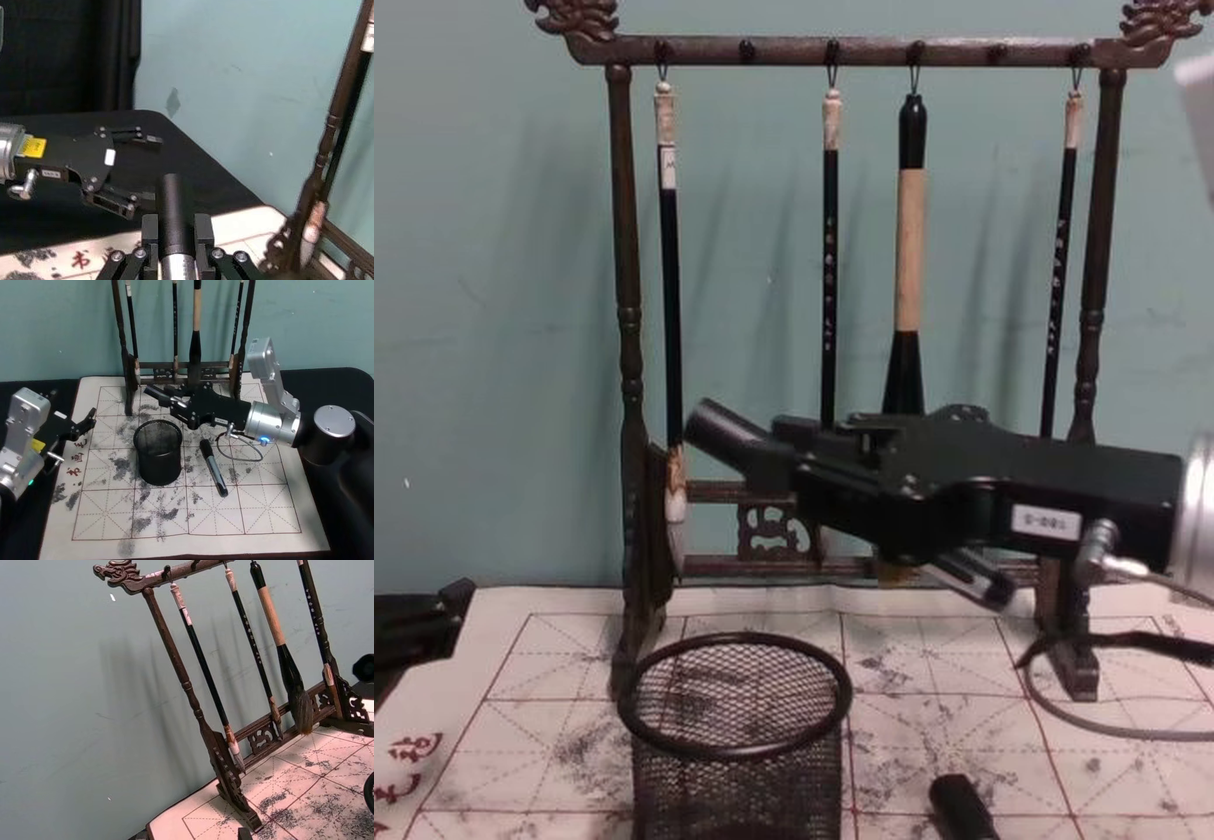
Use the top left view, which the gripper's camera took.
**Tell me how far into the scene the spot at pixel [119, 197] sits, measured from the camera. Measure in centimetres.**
32.6 centimetres

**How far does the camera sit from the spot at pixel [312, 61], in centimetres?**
45.2 centimetres

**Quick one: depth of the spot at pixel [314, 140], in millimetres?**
467 millimetres

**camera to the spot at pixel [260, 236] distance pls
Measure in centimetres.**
47.3 centimetres

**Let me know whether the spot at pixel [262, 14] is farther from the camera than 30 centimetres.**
Yes

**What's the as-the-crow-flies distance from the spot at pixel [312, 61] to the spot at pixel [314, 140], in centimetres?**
10.4 centimetres

